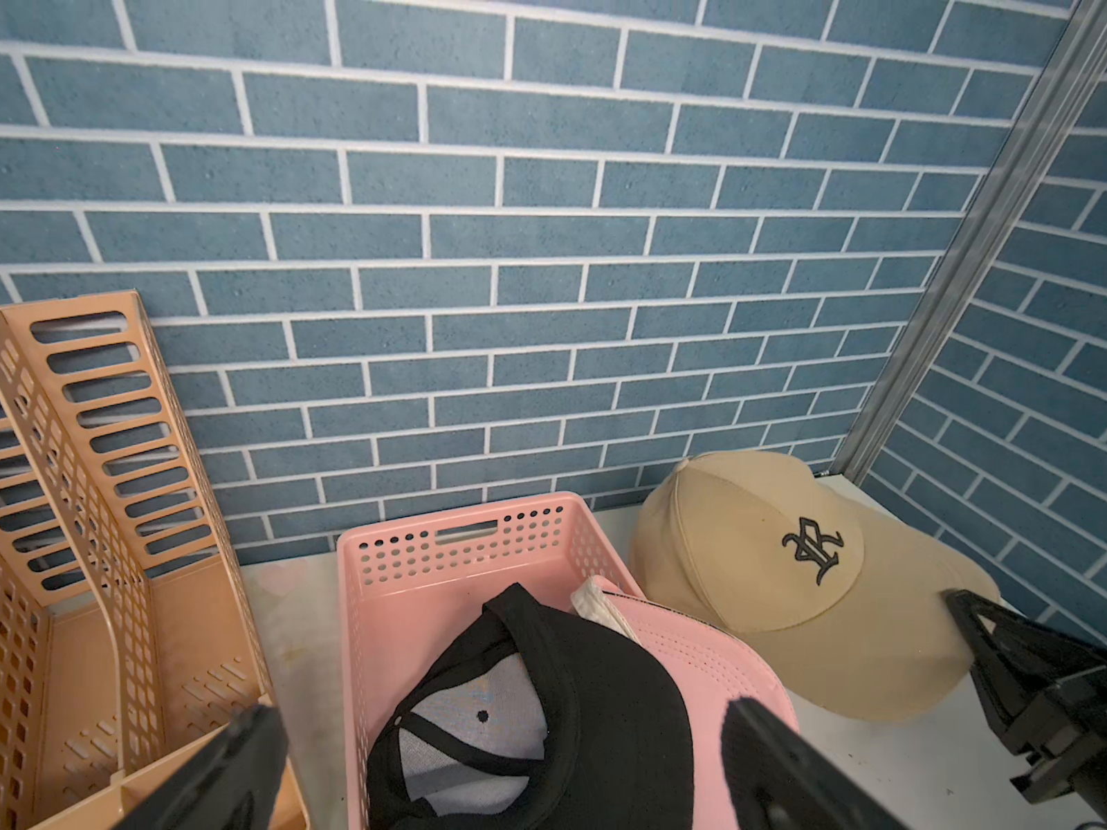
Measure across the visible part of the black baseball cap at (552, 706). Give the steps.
Real size ≈ 22.2 cm
Opposite edges: (398, 706), (685, 706)
Size in the image = 685 − 398 = 287 px
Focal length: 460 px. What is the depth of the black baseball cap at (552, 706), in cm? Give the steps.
Distance = focal length × real size / size in the image = 460 × 22.2 / 287 = 35.6 cm
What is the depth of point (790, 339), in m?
0.57
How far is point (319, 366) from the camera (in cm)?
42.8
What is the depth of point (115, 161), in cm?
31.2
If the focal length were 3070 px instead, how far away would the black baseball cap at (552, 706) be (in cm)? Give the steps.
Distance = focal length × real size / size in the image = 3070 × 22.2 / 287 = 237.5 cm
